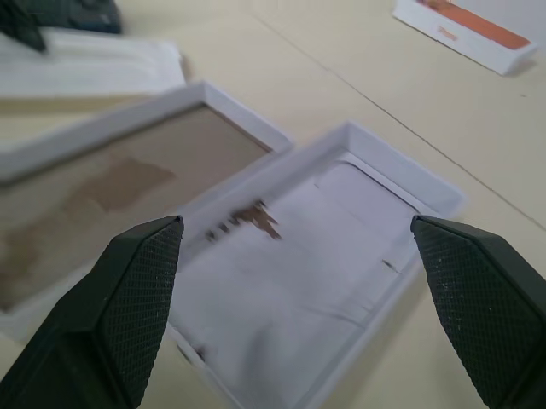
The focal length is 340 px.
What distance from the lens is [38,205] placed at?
7.44 inches

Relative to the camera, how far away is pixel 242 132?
0.261 meters

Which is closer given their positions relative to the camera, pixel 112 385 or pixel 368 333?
pixel 112 385

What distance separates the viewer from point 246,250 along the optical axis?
19.2 cm

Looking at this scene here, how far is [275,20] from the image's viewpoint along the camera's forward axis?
429mm

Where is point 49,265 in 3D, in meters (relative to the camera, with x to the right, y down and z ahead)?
(-0.111, 0.031, 0.168)

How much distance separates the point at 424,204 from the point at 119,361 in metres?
0.231

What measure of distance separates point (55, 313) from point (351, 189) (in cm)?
20.8

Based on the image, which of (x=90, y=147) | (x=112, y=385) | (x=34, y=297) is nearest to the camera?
(x=112, y=385)

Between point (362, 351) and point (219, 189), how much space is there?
11.9 cm

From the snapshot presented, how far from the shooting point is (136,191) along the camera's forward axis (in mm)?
206

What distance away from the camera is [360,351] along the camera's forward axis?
0.541 ft

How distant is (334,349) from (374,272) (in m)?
0.054

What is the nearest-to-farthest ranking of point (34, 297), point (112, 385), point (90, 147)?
point (112, 385) → point (34, 297) → point (90, 147)

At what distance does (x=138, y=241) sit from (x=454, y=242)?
0.074 metres

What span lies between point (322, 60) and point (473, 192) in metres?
0.212

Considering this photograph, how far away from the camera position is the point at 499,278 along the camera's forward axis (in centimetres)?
6.5

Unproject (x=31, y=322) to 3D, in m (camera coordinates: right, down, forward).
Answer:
(-0.101, 0.051, 0.143)

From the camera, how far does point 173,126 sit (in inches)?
9.92

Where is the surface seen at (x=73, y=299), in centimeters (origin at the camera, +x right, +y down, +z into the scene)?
(-3.5, 1.7, 6.0)

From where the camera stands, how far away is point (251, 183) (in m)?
0.214

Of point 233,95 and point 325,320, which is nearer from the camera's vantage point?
point 325,320

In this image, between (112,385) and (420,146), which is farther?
(420,146)
